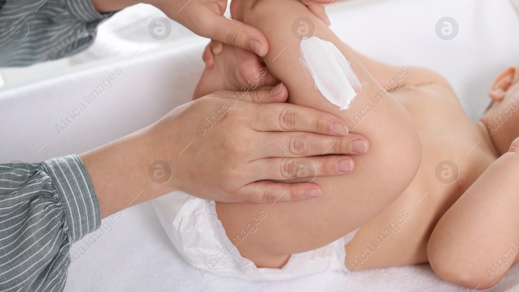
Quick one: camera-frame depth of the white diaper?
approx. 16.3 in
